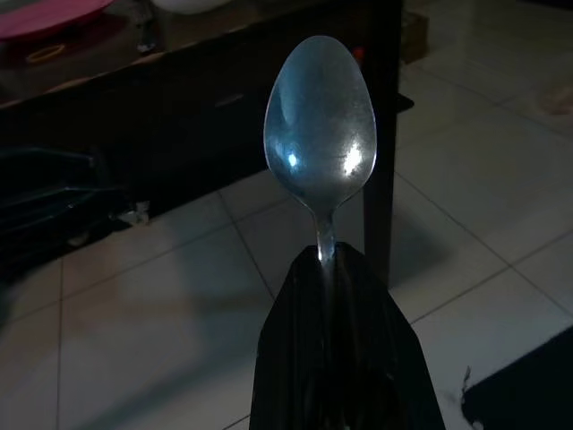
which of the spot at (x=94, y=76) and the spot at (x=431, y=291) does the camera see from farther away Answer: the spot at (x=431, y=291)
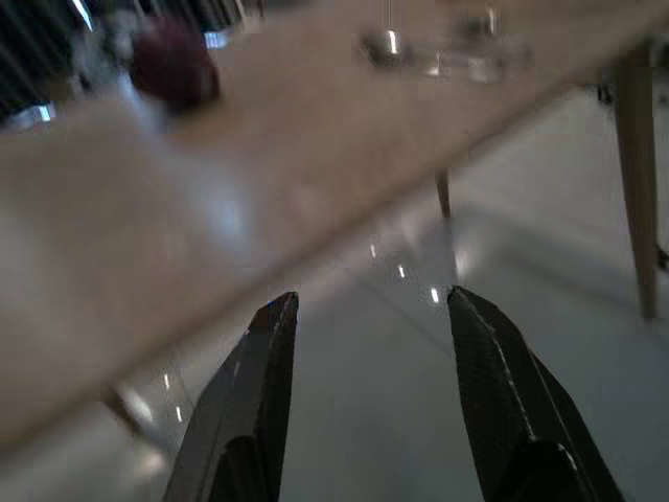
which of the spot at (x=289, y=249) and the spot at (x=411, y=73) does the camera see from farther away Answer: the spot at (x=411, y=73)
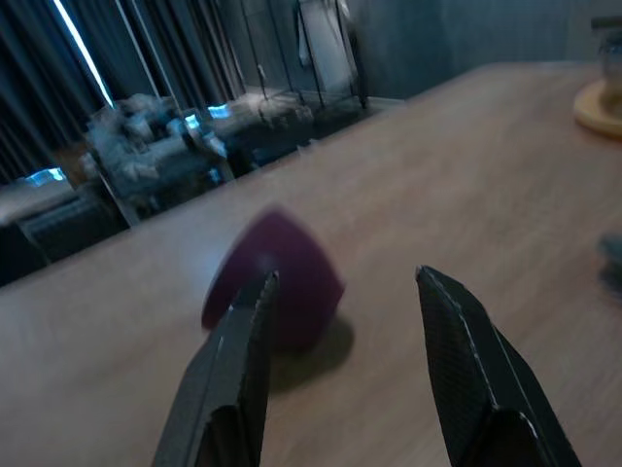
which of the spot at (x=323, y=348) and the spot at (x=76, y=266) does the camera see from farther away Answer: the spot at (x=76, y=266)
